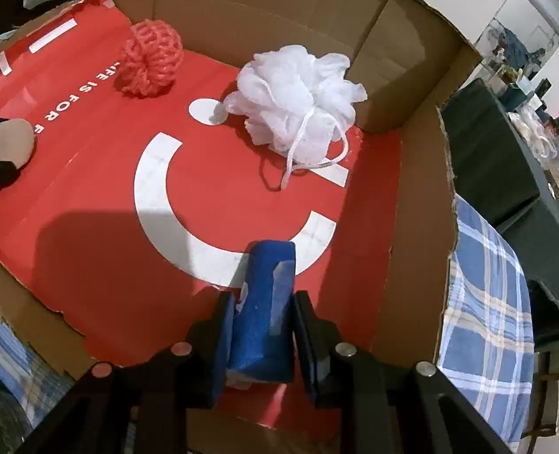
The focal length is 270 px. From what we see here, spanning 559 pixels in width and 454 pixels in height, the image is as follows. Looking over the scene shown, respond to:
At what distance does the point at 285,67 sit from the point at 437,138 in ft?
0.358

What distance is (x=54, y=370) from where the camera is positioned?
2.42 inches

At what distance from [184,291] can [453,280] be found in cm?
19.9

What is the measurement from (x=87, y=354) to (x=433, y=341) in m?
0.143

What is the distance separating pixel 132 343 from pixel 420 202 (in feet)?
0.563

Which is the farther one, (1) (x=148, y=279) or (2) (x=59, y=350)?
(1) (x=148, y=279)

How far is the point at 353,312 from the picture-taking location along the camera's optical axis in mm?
138

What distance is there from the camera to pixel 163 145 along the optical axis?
164mm

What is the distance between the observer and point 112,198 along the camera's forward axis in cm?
13.8

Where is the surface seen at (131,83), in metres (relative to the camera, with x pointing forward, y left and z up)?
(0.160, 0.110, 0.109)

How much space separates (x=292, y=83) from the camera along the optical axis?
15.5cm

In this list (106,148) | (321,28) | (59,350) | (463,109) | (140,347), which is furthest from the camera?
(463,109)

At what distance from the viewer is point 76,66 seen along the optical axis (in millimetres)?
170

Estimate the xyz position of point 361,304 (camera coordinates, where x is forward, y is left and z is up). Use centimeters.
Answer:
(13.8, -4.5, -4.2)

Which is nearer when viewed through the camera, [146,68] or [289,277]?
[289,277]

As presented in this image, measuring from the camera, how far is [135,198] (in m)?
0.142

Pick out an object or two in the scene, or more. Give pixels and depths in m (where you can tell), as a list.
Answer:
- cluttered dark table [526, 172]
- blue sponge block [267, 304]: 0.114 m
- red bag [87, 256]: 0.119 m
- blue plaid cloth [487, 299]: 0.200 m
- white mesh loofah [298, 102]
- red foam net [150, 58]

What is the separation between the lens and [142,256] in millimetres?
130
